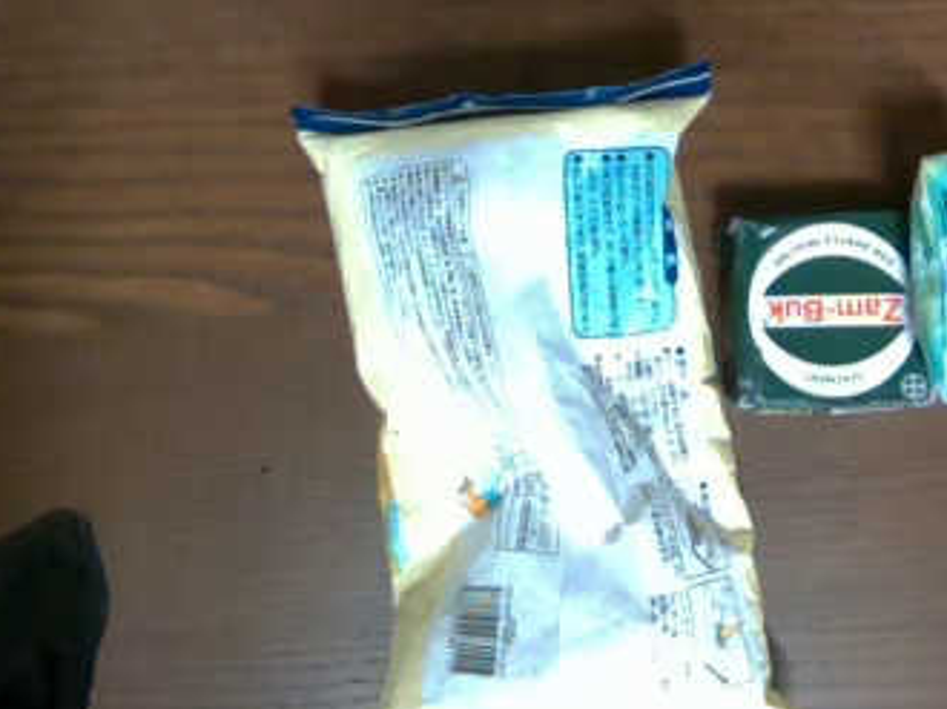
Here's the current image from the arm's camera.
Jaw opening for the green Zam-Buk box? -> 5.6 cm
